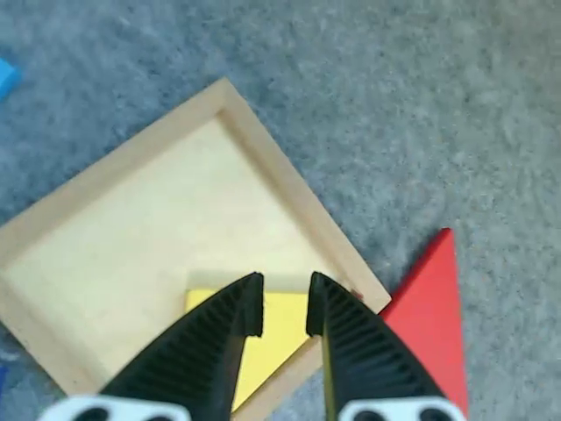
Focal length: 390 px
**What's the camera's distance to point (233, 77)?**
around 17.5cm

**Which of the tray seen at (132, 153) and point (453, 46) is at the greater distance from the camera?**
point (453, 46)

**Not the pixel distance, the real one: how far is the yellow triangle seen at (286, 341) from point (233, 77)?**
around 11.6cm

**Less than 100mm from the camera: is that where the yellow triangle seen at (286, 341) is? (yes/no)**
no

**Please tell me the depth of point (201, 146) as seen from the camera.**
around 16.7cm

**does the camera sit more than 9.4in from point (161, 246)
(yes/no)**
no

